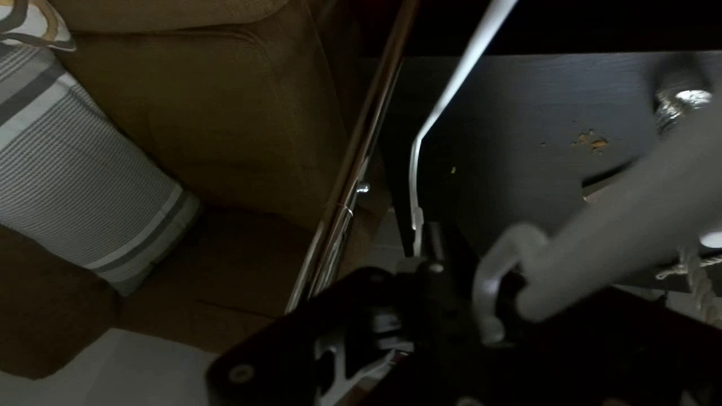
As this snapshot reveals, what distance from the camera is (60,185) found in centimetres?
87.1

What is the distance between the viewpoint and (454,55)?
0.522 meters

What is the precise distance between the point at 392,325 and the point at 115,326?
1213 millimetres

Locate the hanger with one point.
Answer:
(470, 59)

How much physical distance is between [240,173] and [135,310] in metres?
0.486

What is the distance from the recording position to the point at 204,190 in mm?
1026

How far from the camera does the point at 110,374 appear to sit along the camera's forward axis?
1113 millimetres

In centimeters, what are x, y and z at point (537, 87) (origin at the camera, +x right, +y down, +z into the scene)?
(21.9, -14.9, 52.5)

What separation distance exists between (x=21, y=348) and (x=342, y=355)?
118.3cm

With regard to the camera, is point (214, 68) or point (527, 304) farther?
point (214, 68)

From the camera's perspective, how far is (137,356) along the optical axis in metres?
1.120

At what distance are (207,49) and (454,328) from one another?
67.5 cm

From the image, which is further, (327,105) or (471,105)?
(327,105)

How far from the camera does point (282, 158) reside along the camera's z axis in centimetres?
82.7

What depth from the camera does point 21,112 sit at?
787 mm

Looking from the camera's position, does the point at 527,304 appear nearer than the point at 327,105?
Yes

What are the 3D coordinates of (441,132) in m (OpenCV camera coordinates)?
(0.117, -0.110, 0.628)

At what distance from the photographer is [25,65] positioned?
0.779 meters
